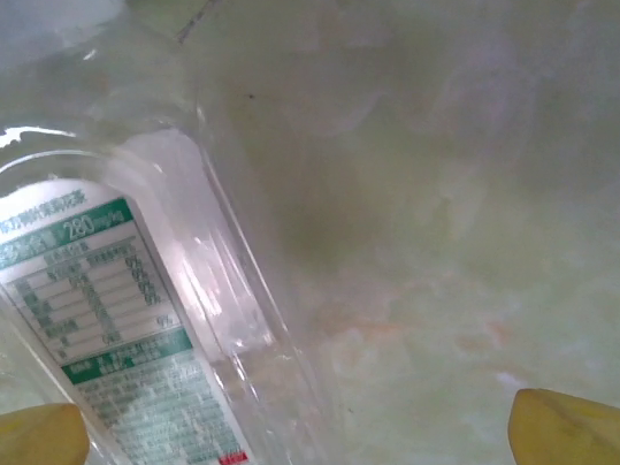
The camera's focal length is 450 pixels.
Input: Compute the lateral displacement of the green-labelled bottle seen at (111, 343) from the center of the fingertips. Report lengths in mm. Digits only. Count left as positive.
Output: +34
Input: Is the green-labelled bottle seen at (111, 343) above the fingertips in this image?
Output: yes
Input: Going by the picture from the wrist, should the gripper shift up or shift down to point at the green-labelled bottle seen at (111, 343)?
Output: up
